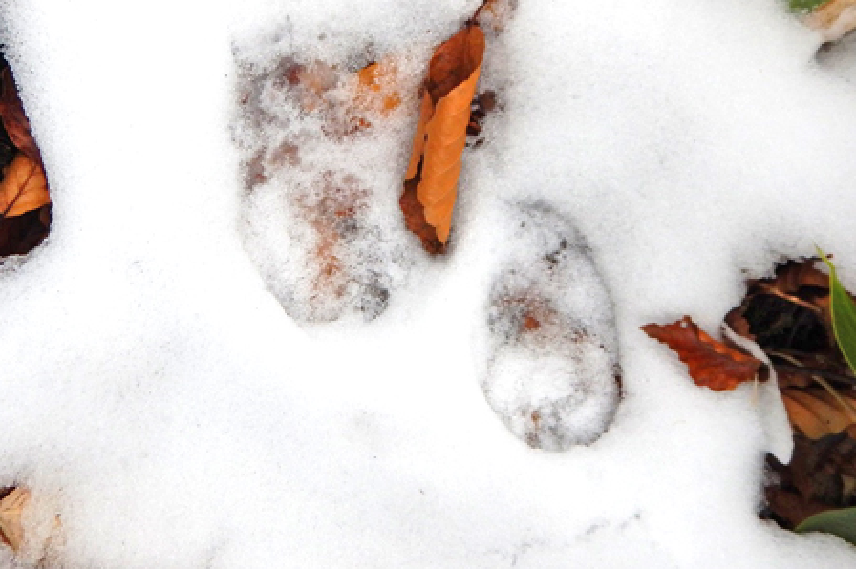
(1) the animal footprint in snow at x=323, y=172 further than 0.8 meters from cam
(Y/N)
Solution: N.
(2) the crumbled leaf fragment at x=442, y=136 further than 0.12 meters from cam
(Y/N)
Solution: Y.
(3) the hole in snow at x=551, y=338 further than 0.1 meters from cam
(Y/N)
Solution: Y.
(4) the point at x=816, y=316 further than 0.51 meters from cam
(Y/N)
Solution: N.
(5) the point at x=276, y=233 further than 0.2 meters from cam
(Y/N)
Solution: Y.
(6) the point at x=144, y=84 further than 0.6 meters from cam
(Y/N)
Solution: N.
